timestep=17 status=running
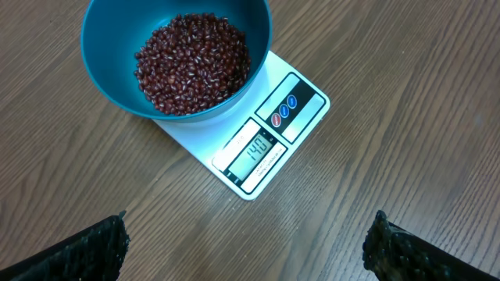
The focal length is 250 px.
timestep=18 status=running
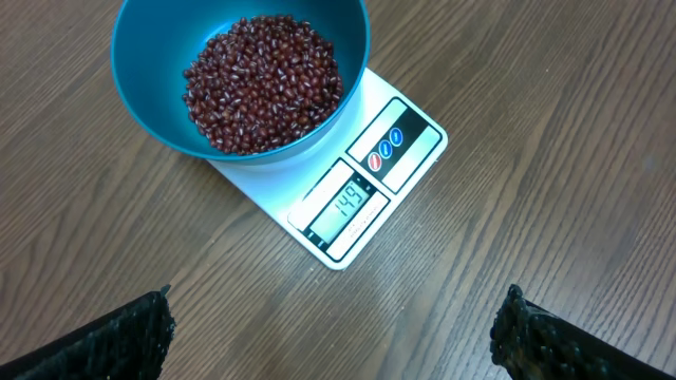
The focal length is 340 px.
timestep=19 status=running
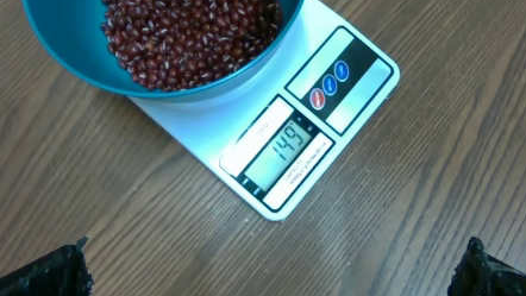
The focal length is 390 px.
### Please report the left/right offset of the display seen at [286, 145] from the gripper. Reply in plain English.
The TCP must translate sideways to align with the display seen at [286, 145], by 0.6 cm right.

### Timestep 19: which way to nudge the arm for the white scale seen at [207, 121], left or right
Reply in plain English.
To line up with the white scale seen at [207, 121], the gripper must shift left.

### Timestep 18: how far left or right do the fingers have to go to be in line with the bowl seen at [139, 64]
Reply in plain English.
Seen from the wrist camera, the bowl seen at [139, 64] is offset from the fingertips by 13.9 cm left.

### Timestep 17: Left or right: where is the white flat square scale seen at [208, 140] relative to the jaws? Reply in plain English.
For alignment with the white flat square scale seen at [208, 140], the direction of travel is left.

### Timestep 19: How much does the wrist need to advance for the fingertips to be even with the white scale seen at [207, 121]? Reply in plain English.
Counting only the direction the gripper points, the white scale seen at [207, 121] is ahead of the jaw tips by 18.4 cm.

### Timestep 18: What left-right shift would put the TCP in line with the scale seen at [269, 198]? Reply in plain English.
Taken left-right from the claw, the scale seen at [269, 198] is located 5.6 cm left.

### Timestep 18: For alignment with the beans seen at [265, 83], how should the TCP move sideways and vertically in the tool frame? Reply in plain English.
To face the beans seen at [265, 83] head-on, the hand should translate 5.6 cm left and 3.1 cm up.

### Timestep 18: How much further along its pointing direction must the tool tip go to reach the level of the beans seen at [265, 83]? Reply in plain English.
Measured along the approach axis, the fingertips are short of the beans seen at [265, 83] by 20.1 cm.

